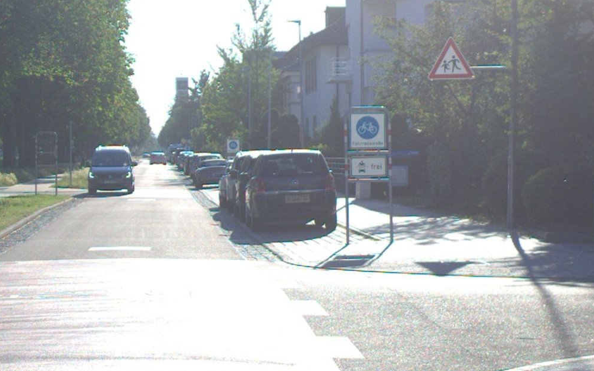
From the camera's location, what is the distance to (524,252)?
31.2 meters

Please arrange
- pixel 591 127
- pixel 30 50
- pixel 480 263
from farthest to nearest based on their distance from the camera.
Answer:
1. pixel 30 50
2. pixel 591 127
3. pixel 480 263

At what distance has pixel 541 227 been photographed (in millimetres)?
37205

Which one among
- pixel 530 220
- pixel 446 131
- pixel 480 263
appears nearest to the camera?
pixel 480 263

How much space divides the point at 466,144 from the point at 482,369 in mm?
34439

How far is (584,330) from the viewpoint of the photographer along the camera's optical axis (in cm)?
1790

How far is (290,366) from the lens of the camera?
15.1 metres

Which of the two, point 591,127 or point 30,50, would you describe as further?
point 30,50

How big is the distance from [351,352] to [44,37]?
5408cm

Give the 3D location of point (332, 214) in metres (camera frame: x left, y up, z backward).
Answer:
(-0.71, -0.57, -40.71)

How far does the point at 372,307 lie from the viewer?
65.4 ft

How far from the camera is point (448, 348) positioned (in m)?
16.4

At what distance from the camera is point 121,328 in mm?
17392

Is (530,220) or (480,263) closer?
(480,263)

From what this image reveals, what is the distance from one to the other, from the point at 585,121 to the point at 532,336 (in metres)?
17.2

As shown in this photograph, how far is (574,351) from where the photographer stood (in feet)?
53.8

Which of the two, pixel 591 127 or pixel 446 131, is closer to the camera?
pixel 591 127

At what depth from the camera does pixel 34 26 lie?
2717 inches

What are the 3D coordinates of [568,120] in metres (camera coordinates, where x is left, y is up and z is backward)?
(-4.47, 1.06, -33.80)

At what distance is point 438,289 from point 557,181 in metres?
14.0

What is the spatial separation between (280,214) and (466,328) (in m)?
22.7

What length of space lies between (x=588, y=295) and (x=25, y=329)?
21.4 feet

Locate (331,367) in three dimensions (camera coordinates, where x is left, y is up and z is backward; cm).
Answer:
(-26, -133, -1509)
